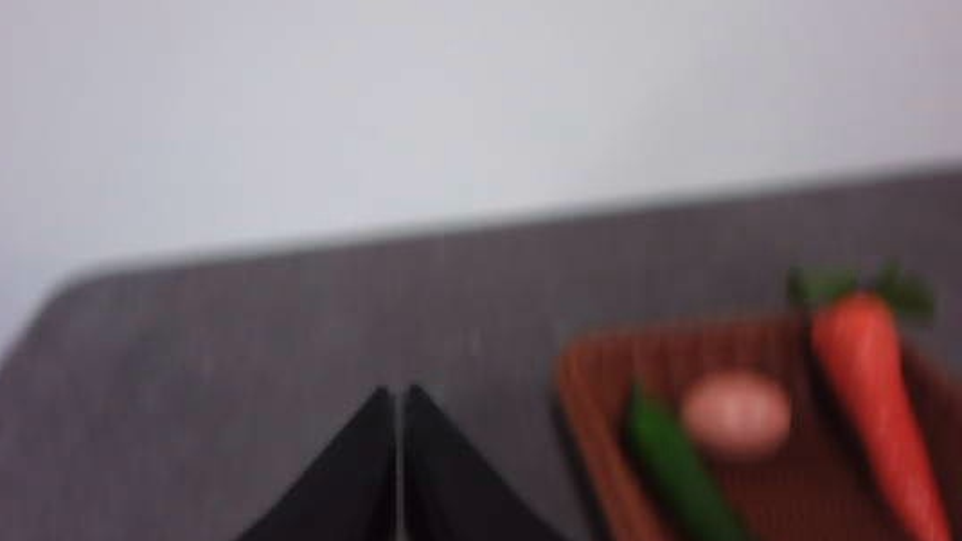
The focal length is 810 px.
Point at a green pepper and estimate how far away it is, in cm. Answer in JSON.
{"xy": [680, 480], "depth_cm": 41.5}
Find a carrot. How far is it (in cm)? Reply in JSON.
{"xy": [851, 329], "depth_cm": 44.0}
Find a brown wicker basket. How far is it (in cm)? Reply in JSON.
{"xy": [811, 504], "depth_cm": 42.2}
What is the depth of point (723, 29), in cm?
71.7
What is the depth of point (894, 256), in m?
0.648
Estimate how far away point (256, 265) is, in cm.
76.0
